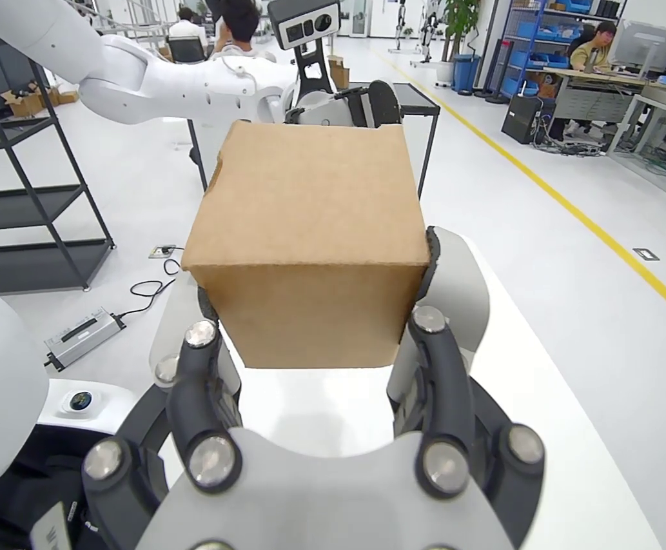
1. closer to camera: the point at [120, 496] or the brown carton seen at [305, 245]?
That would be the point at [120, 496].
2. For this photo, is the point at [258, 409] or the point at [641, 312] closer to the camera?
The point at [258, 409], it seems.
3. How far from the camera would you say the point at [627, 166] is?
The camera is 279.7 centimeters from the point at [627, 166].
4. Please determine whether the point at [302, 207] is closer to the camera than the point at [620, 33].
yes
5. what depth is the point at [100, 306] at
It's 134.4 centimeters away.
